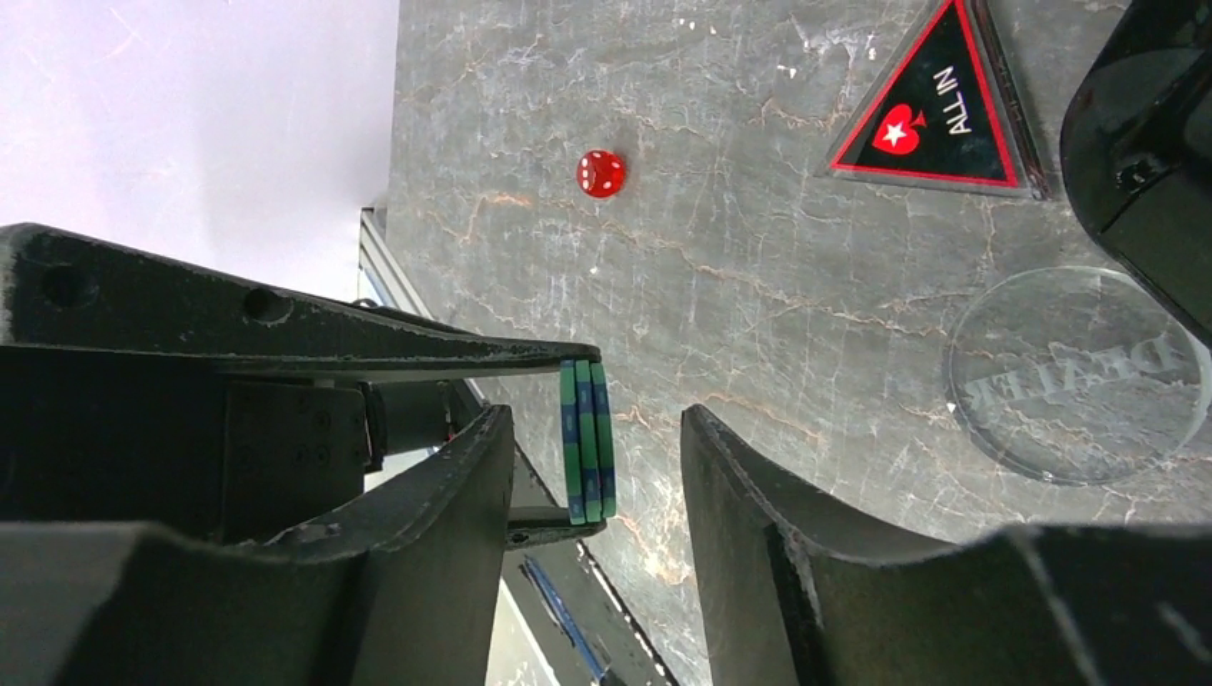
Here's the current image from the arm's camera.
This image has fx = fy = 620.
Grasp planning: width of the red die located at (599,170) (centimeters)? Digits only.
2.4
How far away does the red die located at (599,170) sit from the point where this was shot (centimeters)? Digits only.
30.4
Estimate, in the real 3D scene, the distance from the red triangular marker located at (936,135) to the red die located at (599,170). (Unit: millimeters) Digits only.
162
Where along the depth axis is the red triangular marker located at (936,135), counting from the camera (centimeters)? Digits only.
17.7
